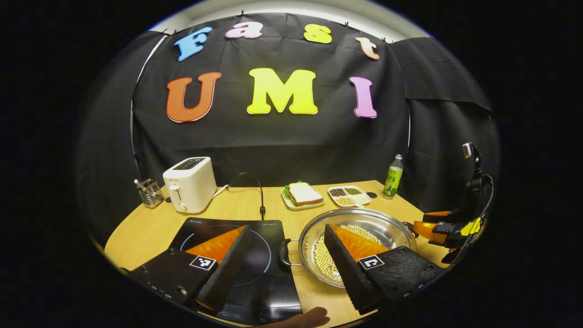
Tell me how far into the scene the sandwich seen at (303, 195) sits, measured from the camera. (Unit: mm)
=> 480mm.
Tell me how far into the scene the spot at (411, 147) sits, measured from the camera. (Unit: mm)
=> 704mm.
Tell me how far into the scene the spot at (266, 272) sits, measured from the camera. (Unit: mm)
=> 177mm.
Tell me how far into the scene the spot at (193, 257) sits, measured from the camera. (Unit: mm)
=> 63mm.
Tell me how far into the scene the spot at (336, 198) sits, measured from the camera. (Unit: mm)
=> 481mm.
